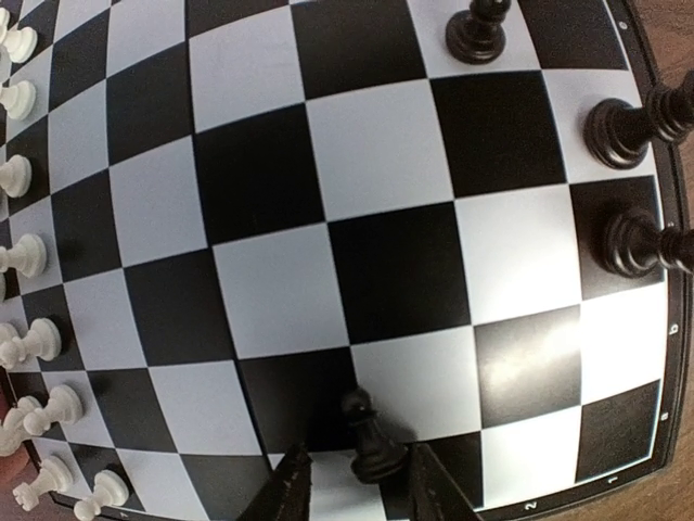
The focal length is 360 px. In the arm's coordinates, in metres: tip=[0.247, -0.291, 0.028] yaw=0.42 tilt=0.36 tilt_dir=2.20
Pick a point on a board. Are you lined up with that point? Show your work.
Board: at (290, 206)
Where the gripper would land: (360, 460)
Gap right in the picture ≈ -0.018 m
Gap up in the picture ≈ 0.069 m
Picture right, in the arm's axes = (cos(yaw), sin(yaw)) = (cos(0.42), sin(0.42)) = (0.913, 0.408)
Picture up, in the arm's axes = (-sin(yaw), cos(yaw)) = (-0.408, 0.913)
Move = gap right × picture right + gap up × picture up = -0.018 × (0.913, 0.408) + 0.069 × (-0.408, 0.913) = (-0.045, 0.056) m
New position = tip + move = (0.247, -0.291) + (-0.045, 0.056) = (0.202, -0.235) m
Length of the move = √((-0.045)² + 0.056²) = 0.072 m
Lined up (within 0.02 m)? 0.072 ≥ 0.02, so no
